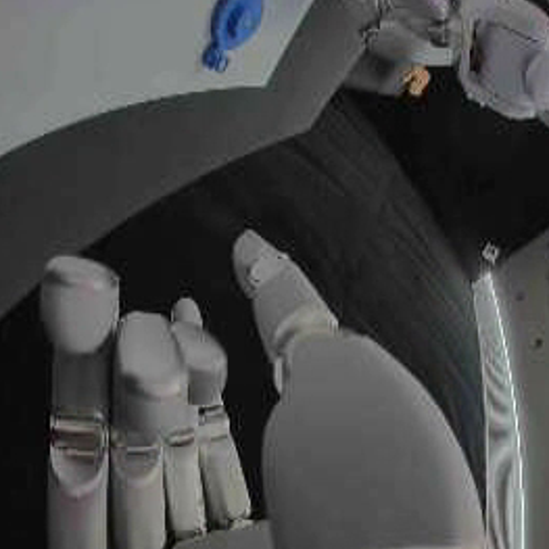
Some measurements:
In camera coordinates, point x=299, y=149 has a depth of one hundred sixty-eight centimetres.
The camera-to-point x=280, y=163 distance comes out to one hundred fifty centimetres.
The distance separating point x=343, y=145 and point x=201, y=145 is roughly one hundred ninety-one centimetres.
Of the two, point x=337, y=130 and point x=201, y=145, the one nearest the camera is point x=201, y=145.
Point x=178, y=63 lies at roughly twenty-three centimetres from the camera.
